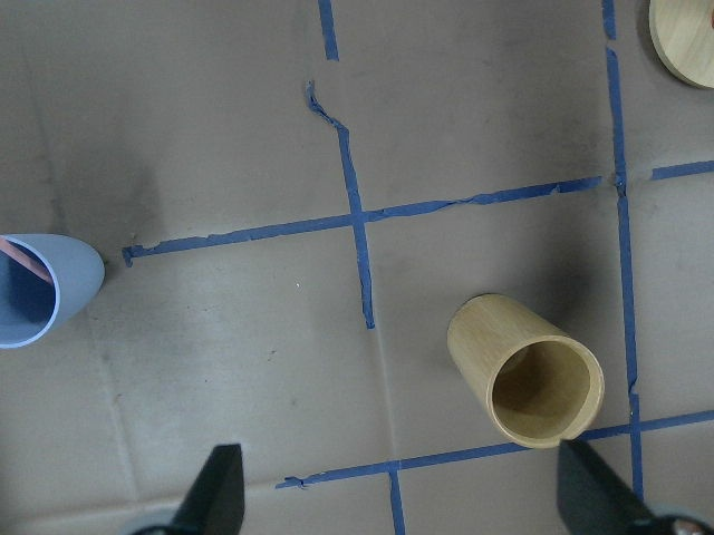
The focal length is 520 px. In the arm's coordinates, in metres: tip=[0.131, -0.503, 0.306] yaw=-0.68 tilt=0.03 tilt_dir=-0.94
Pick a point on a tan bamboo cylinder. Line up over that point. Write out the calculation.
Tan bamboo cylinder: at (528, 385)
Where the gripper would land: (364, 298)
Offset right in the image ≈ 0.136 m
Offset up in the image ≈ -0.070 m
Image right, in the arm's axes = (cos(yaw), sin(yaw)) = (cos(-0.68), sin(-0.68)) = (0.778, -0.629)
Image up, in the arm's axes = (-sin(yaw), cos(yaw)) = (0.629, 0.778)
Move = offset right × image right + offset up × image up = 0.136 × (0.778, -0.629) + (-0.070) × (0.629, 0.778) = (0.062, -0.140) m
Target = tip + move = (0.131, -0.503) + (0.062, -0.140) = (0.193, -0.643) m
Length of the move = √(0.062² + (-0.140)²) = 0.153 m
Lined up already (within 0.02 m)? 0.153 ≥ 0.02, so no
